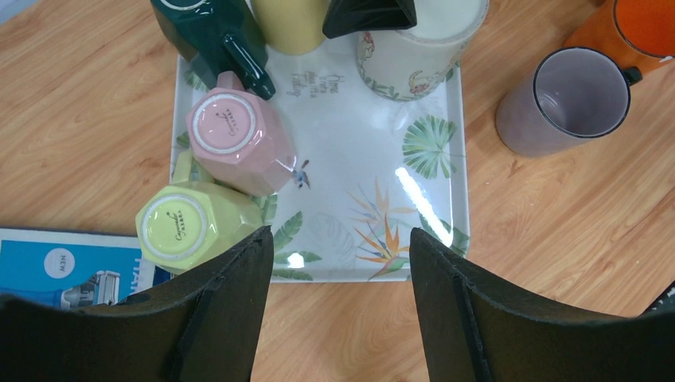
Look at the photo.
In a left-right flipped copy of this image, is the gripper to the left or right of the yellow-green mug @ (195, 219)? left
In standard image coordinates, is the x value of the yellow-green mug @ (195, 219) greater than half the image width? no
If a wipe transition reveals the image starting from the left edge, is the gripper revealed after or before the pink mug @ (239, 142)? after
